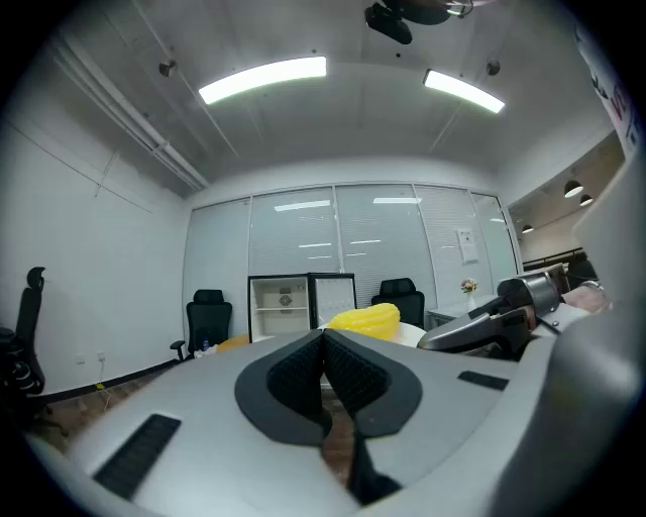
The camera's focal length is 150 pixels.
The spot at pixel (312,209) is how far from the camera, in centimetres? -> 174.8 cm.
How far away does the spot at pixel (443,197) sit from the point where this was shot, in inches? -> 68.8 in.
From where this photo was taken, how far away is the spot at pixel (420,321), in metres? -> 1.206 m.
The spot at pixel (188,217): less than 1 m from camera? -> No.
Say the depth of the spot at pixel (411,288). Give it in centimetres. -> 131.8 cm.
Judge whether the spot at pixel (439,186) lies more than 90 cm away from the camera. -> Yes.
